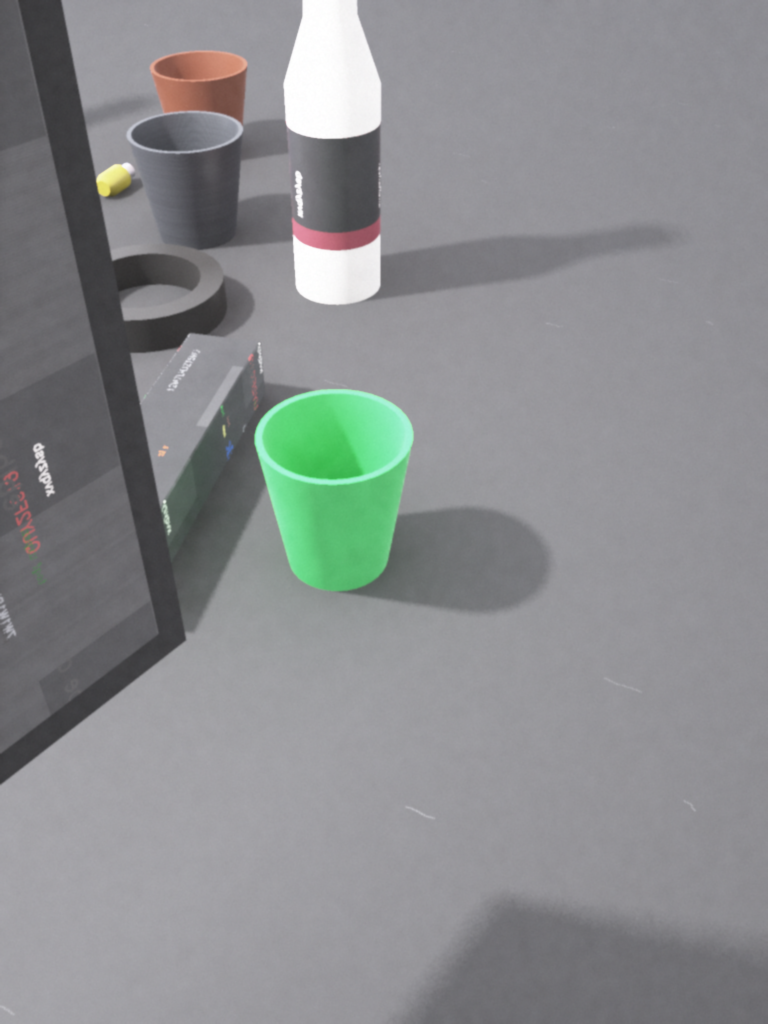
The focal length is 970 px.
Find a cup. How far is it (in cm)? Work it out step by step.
Location: (342, 512)
Edges: (320, 391), (374, 578)
Apparent span = √((374 − 320)² + (578 − 391)²) = 195 px
Physical span ≈ 9.3 cm
Depth = focal length × physical span ÷ apparent span = 970 × 9.3 ÷ 195 = 46.3 cm
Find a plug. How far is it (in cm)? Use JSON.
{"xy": [115, 179], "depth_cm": 79.8}
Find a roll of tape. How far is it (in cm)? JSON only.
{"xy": [177, 314], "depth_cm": 62.0}
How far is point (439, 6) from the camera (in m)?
1.25
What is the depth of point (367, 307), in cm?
67.4
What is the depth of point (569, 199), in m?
0.81
